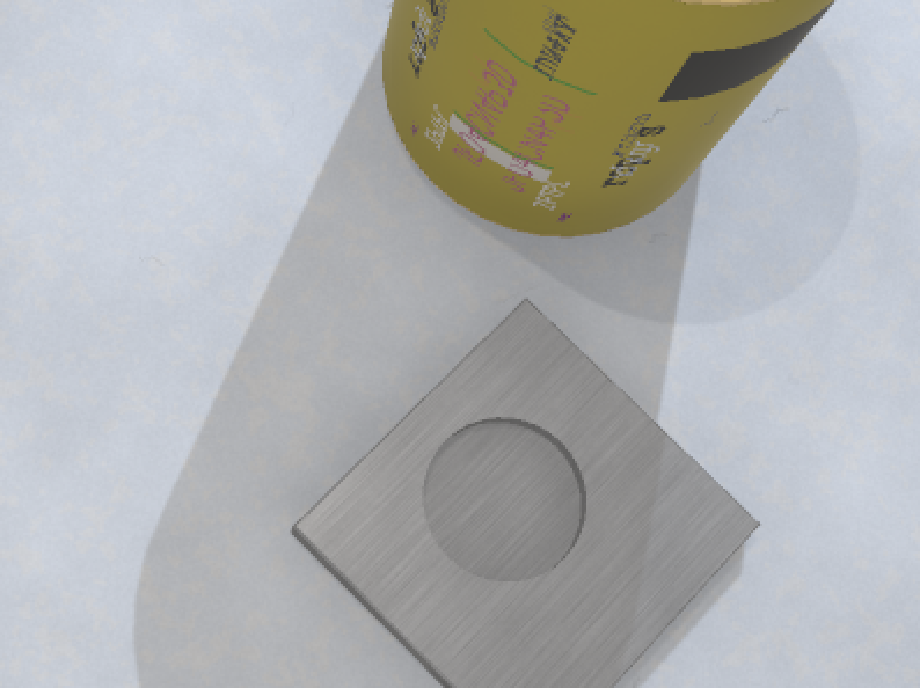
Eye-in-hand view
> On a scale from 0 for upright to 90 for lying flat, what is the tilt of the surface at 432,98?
0°
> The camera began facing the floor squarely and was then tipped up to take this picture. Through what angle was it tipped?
18°
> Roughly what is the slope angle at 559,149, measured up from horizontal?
90°
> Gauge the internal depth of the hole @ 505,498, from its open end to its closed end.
0.5 cm
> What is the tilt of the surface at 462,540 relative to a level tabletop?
0°
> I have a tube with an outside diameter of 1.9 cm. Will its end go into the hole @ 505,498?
yes
